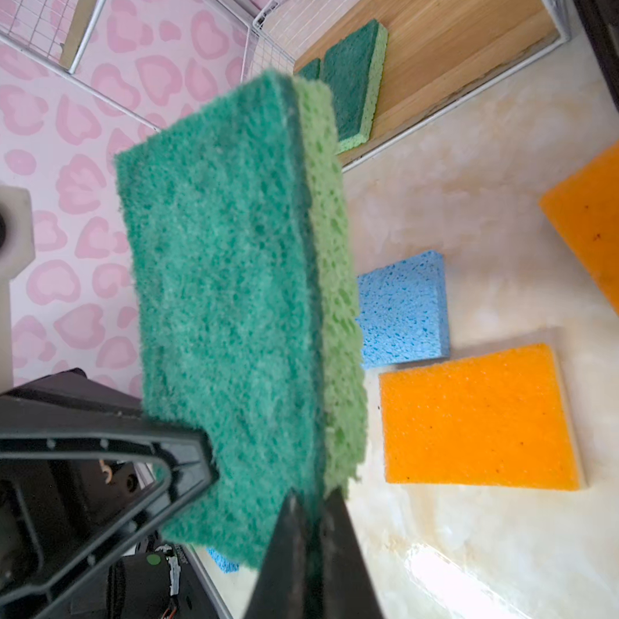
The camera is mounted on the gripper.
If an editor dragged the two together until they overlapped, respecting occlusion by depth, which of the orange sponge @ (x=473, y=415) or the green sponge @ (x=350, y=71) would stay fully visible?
the orange sponge
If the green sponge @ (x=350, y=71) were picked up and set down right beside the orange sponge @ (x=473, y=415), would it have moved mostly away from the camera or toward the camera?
toward the camera
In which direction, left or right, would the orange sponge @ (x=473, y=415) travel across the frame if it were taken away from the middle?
right
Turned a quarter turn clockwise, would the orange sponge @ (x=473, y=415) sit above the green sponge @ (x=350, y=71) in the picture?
no
